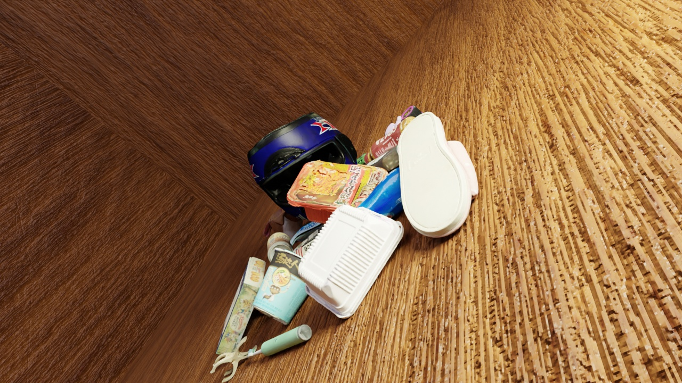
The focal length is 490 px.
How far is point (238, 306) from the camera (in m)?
1.12
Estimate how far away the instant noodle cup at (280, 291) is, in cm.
94.8
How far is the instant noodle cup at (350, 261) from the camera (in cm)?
77.2
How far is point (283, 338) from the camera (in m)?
0.86
